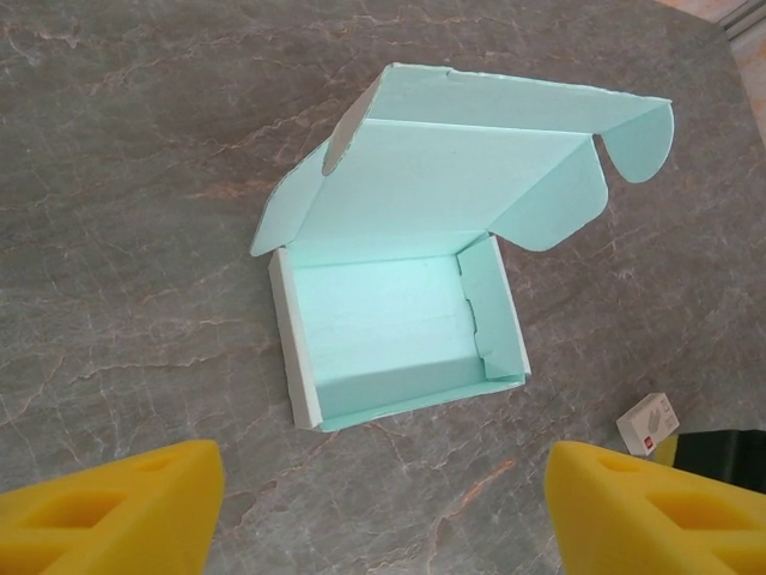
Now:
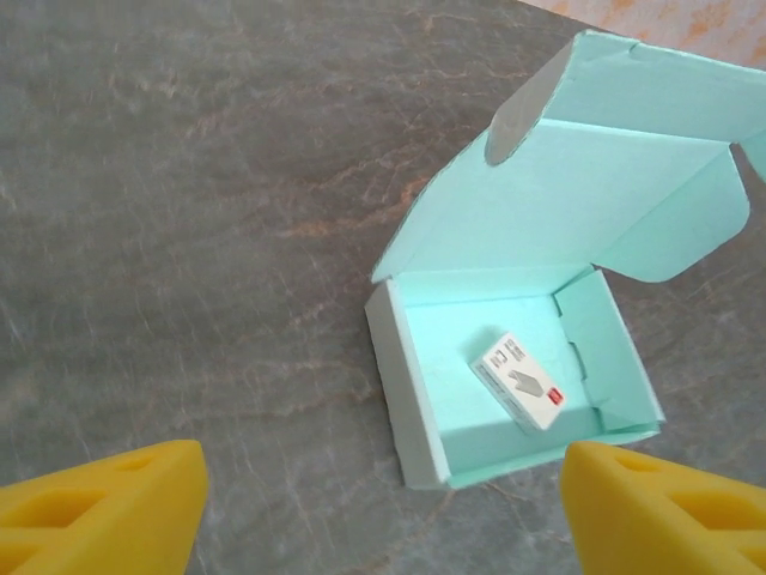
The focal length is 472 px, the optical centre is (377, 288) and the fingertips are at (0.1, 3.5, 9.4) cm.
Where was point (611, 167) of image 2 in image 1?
[475, 158]
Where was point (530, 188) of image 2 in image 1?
[401, 173]
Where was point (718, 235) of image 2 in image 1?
[585, 214]
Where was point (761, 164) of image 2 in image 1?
[617, 155]
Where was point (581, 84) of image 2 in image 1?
[413, 97]
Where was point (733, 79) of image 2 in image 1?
[562, 93]
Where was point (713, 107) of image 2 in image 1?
[555, 112]
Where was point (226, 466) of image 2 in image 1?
[132, 410]
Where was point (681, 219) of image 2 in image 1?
[555, 199]
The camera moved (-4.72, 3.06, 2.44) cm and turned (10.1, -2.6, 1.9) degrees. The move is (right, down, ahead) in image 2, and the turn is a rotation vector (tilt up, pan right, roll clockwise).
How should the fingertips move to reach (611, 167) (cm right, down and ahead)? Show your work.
Match in image 1: (475, 158)
Lens distortion: small
With the camera's turn undone = (475, 158) rotated by (-10.1, 2.6, -1.9) degrees = (491, 240)
Disparity in x = 491 − 611 = -120 px
Pixels from centre = 491 − 377 = 114 px
Depth = (focal length × move right − pixels from centre × move ahead) ÷ disparity = (472 × (-4.72) − 114 × 2.44) ÷ (-120) = (-2227.84 − 278.16) ÷ (-120) = -2506 ÷ (-120) = 20.9 cm
Right of the camera = (x − centre x) × depth ÷ focal length = (611 − 377) × 20.9 ÷ 472 = 10.4 cm
Down from the camera = (y − centre y) × depth ÷ focal length = (167 − 288) × 20.9 ÷ 472 = -5.4 cm
From the fingertips = (right, down, depth) − fingertips = (10.4, -5.4, 20.9) − (0.1, 3.5, 9.4) = (10.3, -8.9, 11.5) cm
Would closing now pinch that exact spot? no
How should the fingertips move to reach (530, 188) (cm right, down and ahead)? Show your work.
Match in image 1: (401, 173)
Lens distortion: small
With the camera's turn undone = (401, 173) rotated by (-10.1, 2.6, -1.9) degrees = (419, 257)
Disparity in x = 419 − 530 = -111 px
Pixels from centre = 419 − 377 = 42 px
Depth = (focal length × move right − pixels from centre × move ahead) ÷ disparity = (472 × (-4.72) − 42 × 2.44) ÷ (-111) = (-2227.84 − 102.48) ÷ (-111) = -2330.32 ÷ (-111) = 21.0 cm
Right of the camera = (x − centre x) × depth ÷ focal length = (530 − 377) × 21.0 ÷ 472 = 6.8 cm
Down from the camera = (y − centre y) × depth ÷ focal length = (188 − 288) × 21.0 ÷ 472 = -4.4 cm
From the fingertips = (right, down, depth) − fingertips = (6.8, -4.4, 21.0) − (0.1, 3.5, 9.4) = (6.7, -7.9, 11.6) cm
Would closing now pinch that exact spot? no
